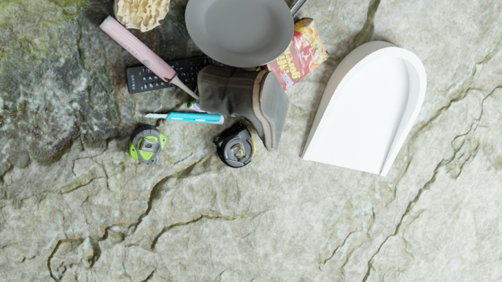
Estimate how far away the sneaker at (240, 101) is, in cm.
105.8
